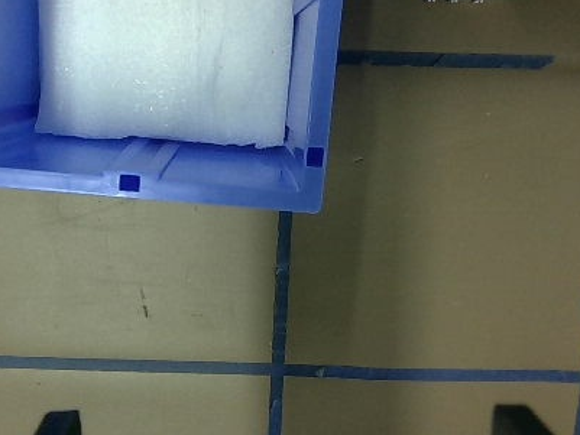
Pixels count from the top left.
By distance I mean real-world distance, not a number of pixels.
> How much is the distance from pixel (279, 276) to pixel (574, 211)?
22.4 cm
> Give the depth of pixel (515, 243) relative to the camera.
52.2 cm
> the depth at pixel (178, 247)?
49.9 cm
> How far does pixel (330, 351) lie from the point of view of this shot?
52.9 cm
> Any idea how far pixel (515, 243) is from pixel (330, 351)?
16.2 cm
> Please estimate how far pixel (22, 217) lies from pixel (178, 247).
11.8 cm
